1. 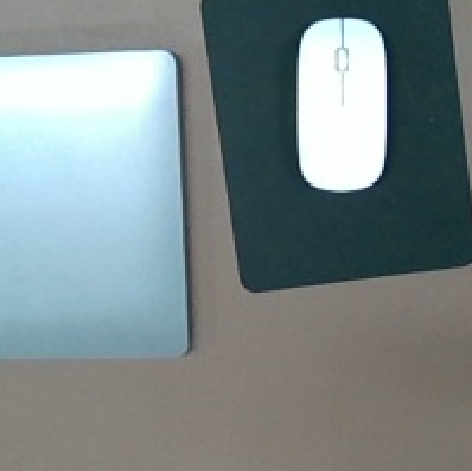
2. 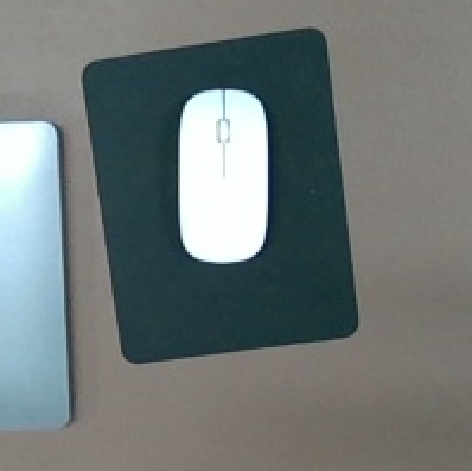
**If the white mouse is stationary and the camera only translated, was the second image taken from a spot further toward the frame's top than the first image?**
Yes

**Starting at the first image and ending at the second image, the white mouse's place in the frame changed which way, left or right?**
Left

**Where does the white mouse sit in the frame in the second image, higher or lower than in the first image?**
Lower

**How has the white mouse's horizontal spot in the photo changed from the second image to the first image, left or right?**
Right

